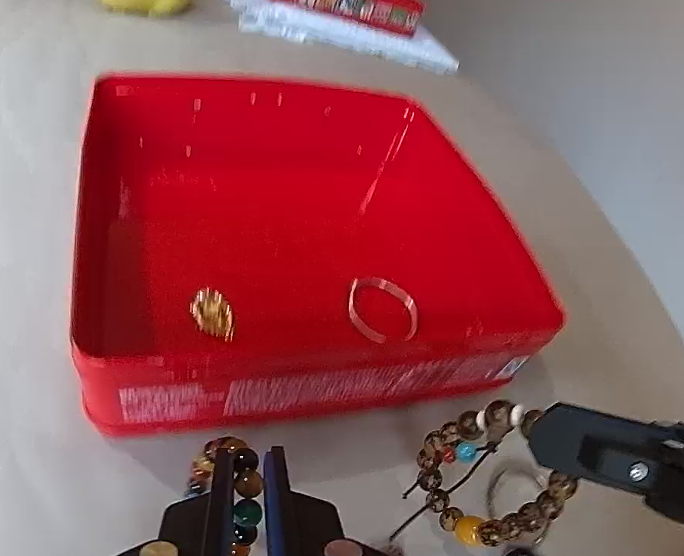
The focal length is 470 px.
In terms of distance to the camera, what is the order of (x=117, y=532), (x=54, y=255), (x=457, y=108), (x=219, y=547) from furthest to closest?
(x=457, y=108)
(x=54, y=255)
(x=117, y=532)
(x=219, y=547)

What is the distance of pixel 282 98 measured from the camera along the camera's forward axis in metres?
0.336

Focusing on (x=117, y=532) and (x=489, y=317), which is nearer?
(x=117, y=532)

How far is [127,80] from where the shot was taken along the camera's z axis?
0.278 meters

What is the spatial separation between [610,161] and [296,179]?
107.4cm

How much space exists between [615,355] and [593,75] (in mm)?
1061

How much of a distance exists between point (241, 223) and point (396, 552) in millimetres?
221

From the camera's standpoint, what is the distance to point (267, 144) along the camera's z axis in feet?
1.181

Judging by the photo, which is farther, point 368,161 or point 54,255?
point 368,161

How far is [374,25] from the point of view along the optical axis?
27.09 inches

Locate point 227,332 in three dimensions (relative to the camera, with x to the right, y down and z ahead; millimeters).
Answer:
(-61, 29, 243)

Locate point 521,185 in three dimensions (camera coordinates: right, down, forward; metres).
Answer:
(0.207, -0.107, 0.505)

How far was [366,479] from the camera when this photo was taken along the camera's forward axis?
21.7cm

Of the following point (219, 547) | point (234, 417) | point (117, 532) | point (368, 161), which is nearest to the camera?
point (219, 547)

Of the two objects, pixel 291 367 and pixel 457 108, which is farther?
pixel 457 108

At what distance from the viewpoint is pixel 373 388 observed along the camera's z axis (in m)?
0.220

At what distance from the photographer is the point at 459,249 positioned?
33.6 centimetres

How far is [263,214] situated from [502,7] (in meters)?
1.499

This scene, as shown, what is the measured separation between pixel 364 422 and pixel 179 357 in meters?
0.119

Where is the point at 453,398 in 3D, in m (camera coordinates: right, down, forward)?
(0.068, 0.069, 0.269)

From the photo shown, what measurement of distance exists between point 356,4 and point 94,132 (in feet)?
1.816

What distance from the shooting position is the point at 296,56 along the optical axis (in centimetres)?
54.6

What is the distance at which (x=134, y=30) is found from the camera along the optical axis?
1.603 feet
